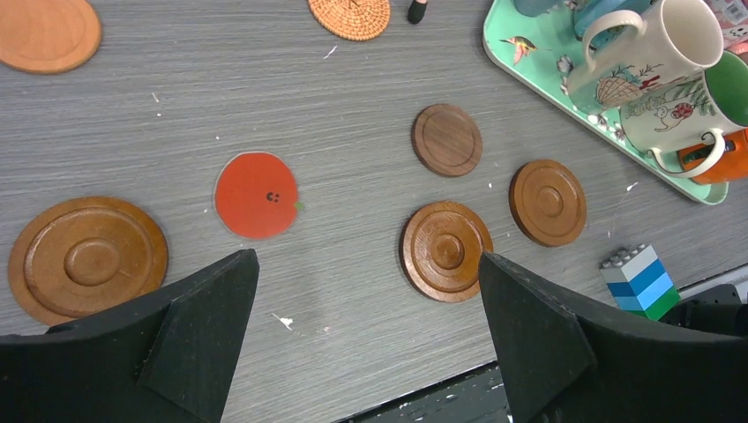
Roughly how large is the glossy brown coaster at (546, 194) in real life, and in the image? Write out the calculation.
Actual size ≈ 10.6 cm
Edge pixels: (534, 161), (561, 244)
Size in pixels = √((561 − 534)² + (244 − 161)²) = 87 px
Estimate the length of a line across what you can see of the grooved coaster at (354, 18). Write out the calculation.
Actual size ≈ 8.8 cm
Edge pixels: (317, 20), (389, 20)
Size in pixels = 389 − 317 = 72 px
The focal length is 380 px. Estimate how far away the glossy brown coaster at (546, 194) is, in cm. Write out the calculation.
Depth = focal length × actual size ÷ size in pixels = 380 × 10.6 ÷ 87 = 46.3 cm
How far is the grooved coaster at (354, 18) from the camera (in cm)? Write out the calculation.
Depth = focal length × actual size ÷ size in pixels = 380 × 8.8 ÷ 72 = 46.4 cm
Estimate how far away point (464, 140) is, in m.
0.450
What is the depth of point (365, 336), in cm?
37.4
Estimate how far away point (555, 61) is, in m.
0.527
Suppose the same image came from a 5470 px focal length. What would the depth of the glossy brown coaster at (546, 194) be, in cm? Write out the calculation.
Depth = focal length × actual size ÷ size in pixels = 5470 × 10.6 ÷ 87 = 666.5 cm
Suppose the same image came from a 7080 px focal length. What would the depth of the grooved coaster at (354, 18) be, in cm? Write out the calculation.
Depth = focal length × actual size ÷ size in pixels = 7080 × 8.8 ÷ 72 = 865.3 cm
